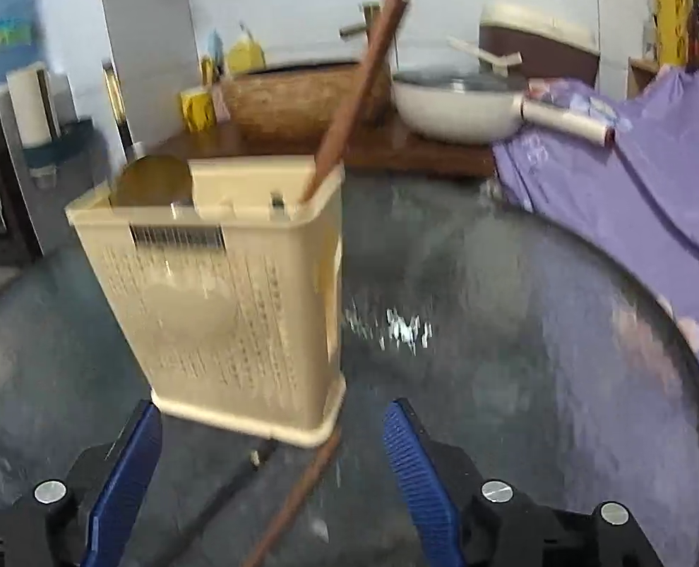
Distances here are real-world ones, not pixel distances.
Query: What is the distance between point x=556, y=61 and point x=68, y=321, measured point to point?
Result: 101.7 centimetres
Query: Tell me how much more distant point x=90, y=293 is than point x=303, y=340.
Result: 20.7 centimetres
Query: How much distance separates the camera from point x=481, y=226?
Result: 51.3 centimetres
